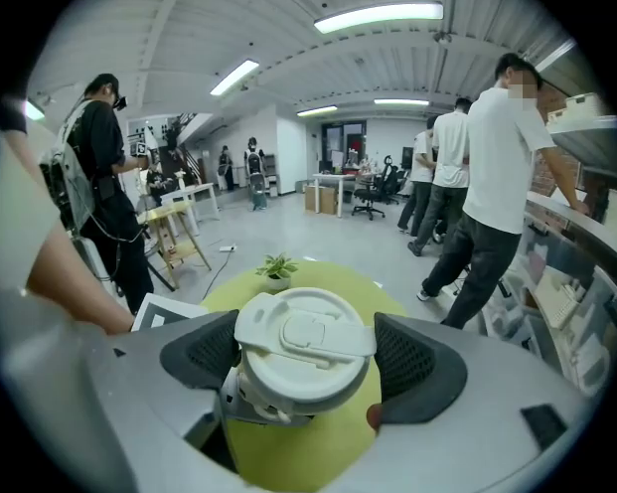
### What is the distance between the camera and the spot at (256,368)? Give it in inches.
About 2.5 inches.

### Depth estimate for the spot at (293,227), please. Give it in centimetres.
About 241.3 centimetres.

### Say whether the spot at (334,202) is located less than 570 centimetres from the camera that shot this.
Yes.

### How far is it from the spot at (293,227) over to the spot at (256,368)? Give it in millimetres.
About 2390 millimetres.

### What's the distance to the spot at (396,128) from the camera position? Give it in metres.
About 3.695 metres.

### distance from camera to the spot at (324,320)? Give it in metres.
About 0.086 metres.

